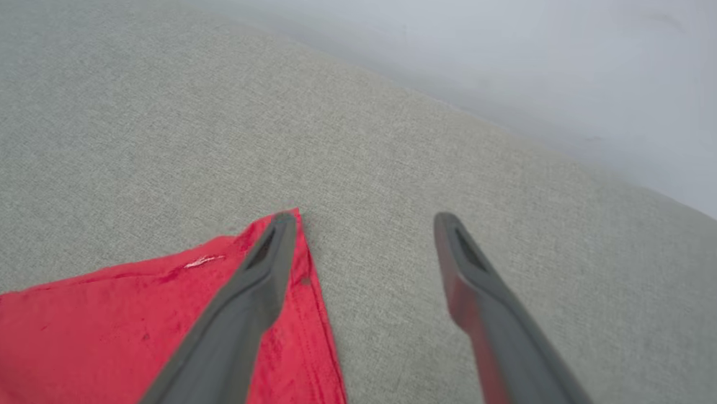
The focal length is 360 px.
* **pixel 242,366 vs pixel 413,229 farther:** Pixel 413,229.
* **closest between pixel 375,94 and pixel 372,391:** Pixel 372,391.
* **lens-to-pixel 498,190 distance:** 30.6 centimetres.
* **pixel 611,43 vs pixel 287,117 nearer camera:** Pixel 287,117.
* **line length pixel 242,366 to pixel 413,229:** 21.8 centimetres.
